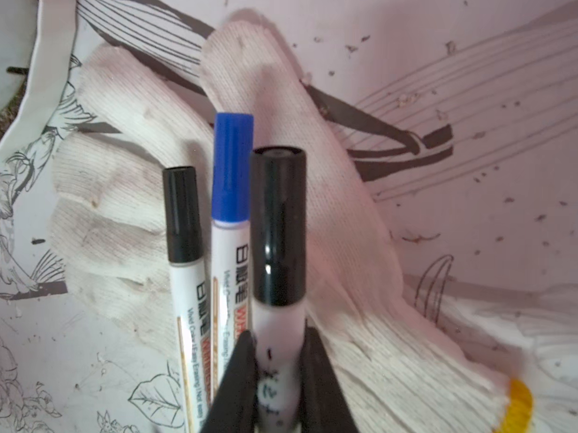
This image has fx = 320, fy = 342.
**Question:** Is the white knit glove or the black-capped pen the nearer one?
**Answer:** The black-capped pen

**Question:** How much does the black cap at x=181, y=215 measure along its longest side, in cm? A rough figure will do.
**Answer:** About 4cm

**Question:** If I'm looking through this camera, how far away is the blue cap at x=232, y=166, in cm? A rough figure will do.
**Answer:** About 11cm

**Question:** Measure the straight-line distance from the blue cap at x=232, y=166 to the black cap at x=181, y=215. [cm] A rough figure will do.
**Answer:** About 3cm

